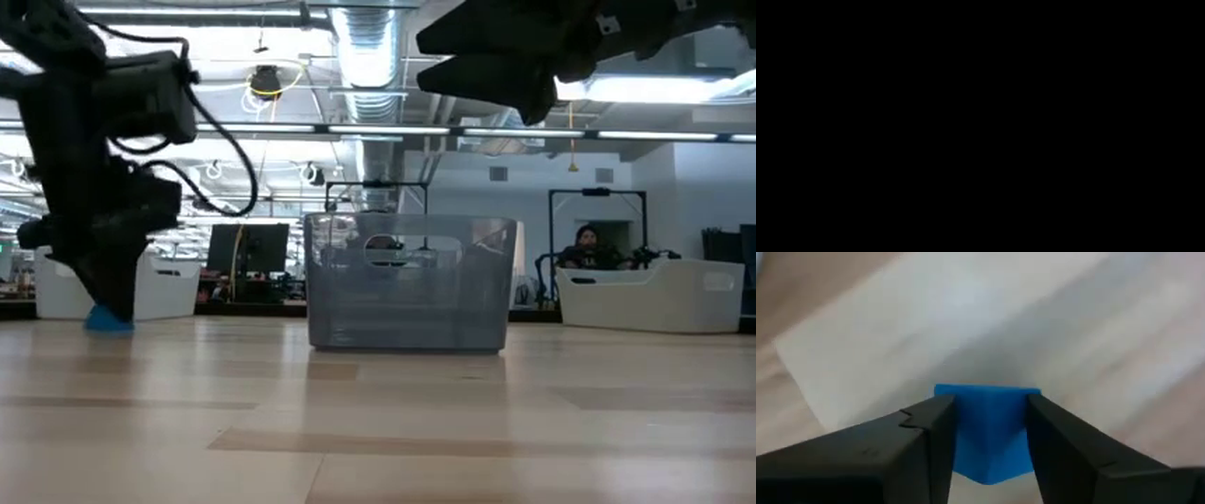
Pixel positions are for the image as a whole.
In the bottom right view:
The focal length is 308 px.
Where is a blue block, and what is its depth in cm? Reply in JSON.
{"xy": [987, 430], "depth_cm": 9.9}
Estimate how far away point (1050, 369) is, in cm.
11.3
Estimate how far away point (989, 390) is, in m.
0.101
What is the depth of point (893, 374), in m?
0.115
